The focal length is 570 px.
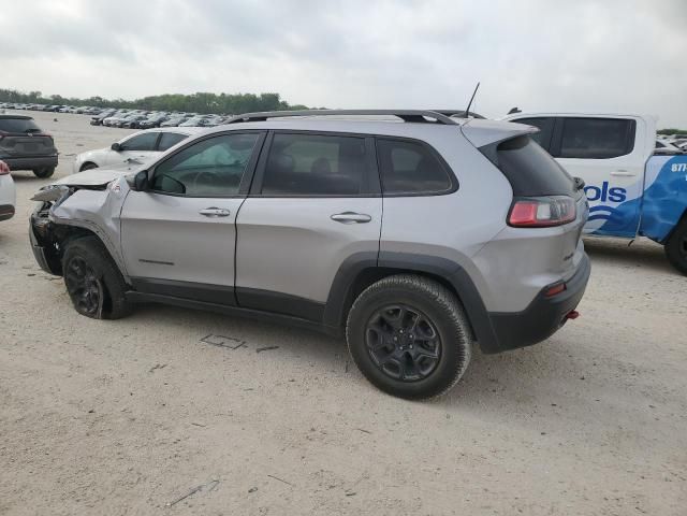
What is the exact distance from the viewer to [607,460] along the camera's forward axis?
295cm

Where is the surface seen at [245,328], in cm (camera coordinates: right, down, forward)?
(-81, 58, 466)

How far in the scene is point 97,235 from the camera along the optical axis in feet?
15.1

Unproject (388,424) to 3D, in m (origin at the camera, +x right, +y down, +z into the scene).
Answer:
(0.26, 0.95, 3.26)

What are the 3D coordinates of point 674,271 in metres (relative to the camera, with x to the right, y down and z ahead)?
(4.02, 0.16, 6.89)

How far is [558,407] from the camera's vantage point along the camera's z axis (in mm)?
3506

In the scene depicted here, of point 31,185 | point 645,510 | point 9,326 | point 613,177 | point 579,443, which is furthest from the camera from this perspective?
point 31,185

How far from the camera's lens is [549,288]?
3164 millimetres

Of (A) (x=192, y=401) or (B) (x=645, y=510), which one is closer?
(B) (x=645, y=510)

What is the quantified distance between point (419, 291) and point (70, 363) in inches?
96.8

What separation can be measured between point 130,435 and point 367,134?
224 cm

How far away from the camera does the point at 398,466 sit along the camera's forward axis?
2867mm

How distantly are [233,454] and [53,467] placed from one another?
872 millimetres

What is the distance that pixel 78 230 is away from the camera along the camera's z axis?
4.79m

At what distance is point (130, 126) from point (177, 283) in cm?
5601

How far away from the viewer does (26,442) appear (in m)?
2.98

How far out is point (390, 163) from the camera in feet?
11.5

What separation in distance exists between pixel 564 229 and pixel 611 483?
134 centimetres

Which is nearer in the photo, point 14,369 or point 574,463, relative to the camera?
point 574,463

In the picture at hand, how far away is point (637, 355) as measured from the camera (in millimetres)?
4320

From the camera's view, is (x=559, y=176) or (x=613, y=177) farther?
(x=613, y=177)

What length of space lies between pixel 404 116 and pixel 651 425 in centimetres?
238

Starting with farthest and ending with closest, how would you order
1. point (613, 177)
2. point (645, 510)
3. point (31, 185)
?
point (31, 185), point (613, 177), point (645, 510)
